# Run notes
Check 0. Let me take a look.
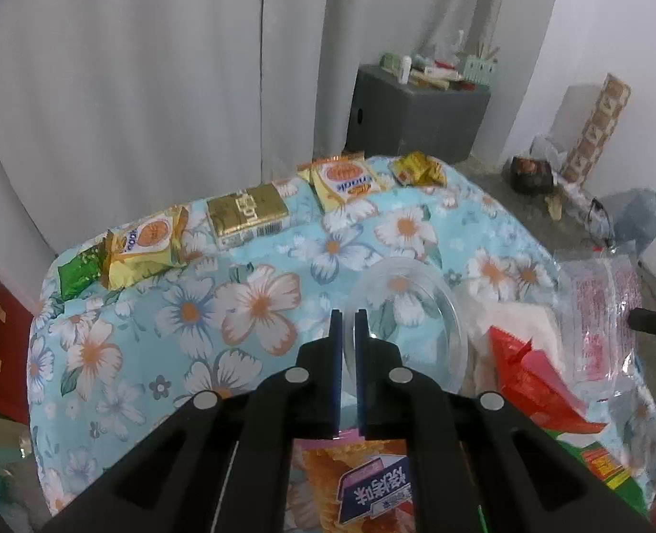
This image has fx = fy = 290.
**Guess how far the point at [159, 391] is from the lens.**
7 in

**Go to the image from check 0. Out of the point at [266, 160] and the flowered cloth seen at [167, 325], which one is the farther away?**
the point at [266, 160]

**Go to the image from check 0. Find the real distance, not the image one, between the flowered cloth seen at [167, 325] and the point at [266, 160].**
36 in

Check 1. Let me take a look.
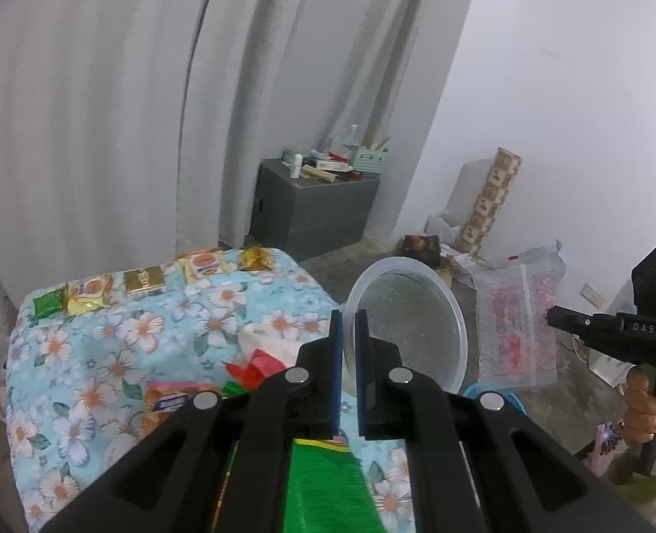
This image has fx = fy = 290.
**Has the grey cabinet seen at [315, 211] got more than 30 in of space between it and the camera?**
yes

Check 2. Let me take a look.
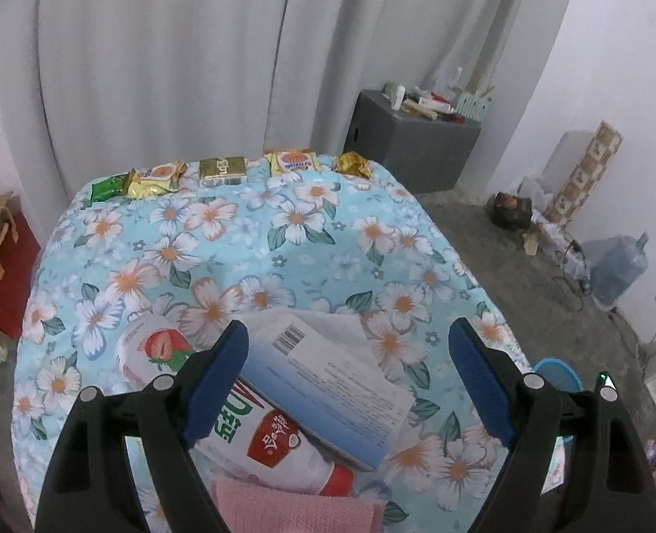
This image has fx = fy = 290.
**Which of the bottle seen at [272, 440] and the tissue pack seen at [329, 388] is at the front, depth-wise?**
the bottle

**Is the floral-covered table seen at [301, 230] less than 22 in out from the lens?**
yes

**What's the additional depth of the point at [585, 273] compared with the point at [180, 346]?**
38 in

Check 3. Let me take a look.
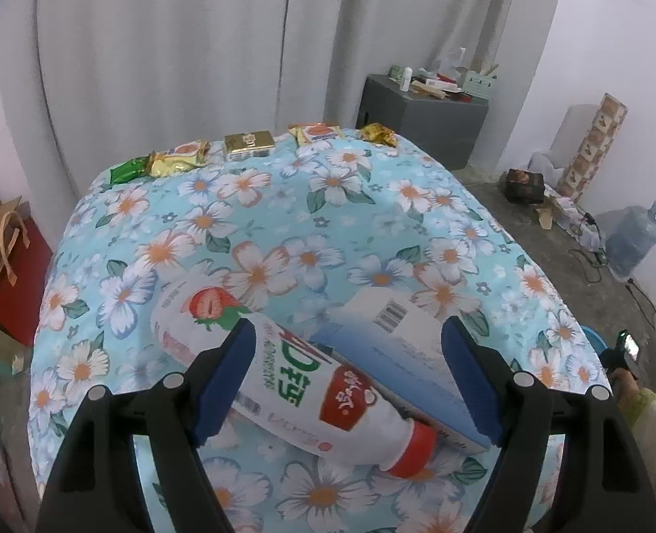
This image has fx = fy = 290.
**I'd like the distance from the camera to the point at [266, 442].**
7 in

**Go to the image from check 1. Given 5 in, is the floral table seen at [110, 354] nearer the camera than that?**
no

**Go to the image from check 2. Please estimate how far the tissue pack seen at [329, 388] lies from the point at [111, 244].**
12 in

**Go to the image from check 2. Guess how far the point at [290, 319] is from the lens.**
10 in

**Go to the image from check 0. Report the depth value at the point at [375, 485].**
5 in

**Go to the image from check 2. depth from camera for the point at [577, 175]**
44 in

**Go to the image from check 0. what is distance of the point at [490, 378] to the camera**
6 in

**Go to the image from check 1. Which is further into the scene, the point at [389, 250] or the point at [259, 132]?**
the point at [389, 250]

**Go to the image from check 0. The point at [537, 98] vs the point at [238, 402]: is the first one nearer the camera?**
no

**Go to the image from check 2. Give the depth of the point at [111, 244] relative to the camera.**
11 in

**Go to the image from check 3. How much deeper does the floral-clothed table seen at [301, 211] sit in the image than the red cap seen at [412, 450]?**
7 in

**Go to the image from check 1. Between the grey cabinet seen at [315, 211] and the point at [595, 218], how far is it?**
63 in

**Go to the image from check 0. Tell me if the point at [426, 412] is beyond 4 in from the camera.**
no

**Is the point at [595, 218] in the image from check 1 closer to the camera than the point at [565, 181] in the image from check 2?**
yes

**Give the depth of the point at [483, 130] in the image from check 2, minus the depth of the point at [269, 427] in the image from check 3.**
44 in

